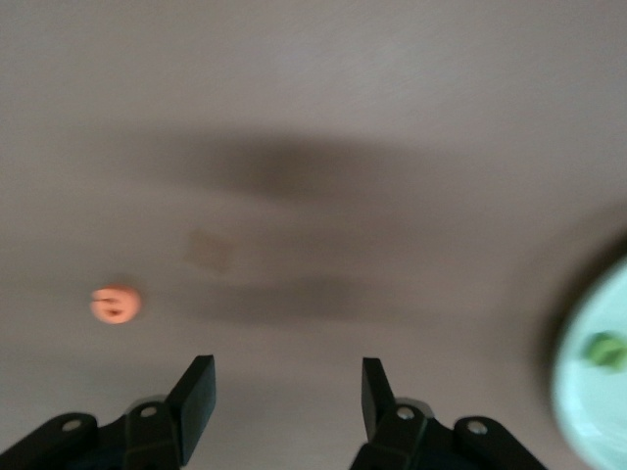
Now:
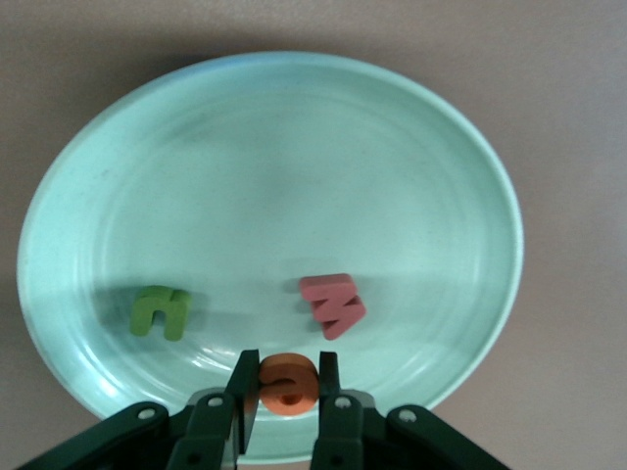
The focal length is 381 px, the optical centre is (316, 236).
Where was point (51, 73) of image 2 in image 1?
[609, 190]
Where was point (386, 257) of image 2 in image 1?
out of view
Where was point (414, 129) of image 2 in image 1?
out of view
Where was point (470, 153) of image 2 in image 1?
out of view
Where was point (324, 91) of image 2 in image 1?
out of view
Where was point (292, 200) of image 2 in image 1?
out of view
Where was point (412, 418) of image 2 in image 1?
on the gripper
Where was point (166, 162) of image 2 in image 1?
out of view
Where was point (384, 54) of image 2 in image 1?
out of view
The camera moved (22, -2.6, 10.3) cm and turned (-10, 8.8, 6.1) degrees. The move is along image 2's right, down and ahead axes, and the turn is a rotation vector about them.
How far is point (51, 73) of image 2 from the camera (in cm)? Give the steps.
Match in image 1: (609, 190)
Lens distortion: small
With the camera's turn undone = (609, 190) rotated by (10, -8.8, -6.1) degrees = (525, 102)
Disparity in x = 525 - 51 = 474 px
Pixels from centre = 525 - 316 = 209 px
Depth = (focal length * move right - pixels from centre * move ahead) / disparity = (381 * 22 - 209 * 10.3) / 474 = (8382 - 2152.7) / 474 = 6229.3 / 474 = 13.1 cm
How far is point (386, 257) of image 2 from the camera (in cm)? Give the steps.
Match in image 1: out of view, so can't triangulate
Depth by eye ~ 17.6 cm
